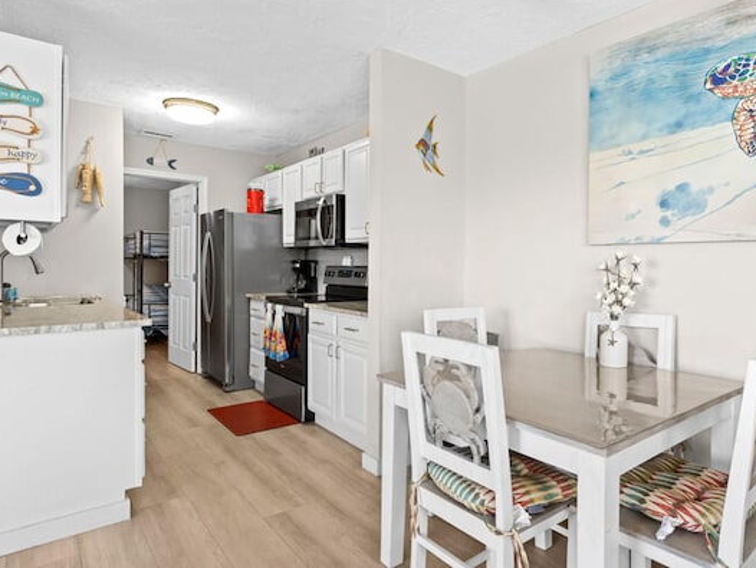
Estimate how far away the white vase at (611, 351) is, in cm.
212.7
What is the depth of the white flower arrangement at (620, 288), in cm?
213.7
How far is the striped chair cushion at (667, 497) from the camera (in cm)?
148.8
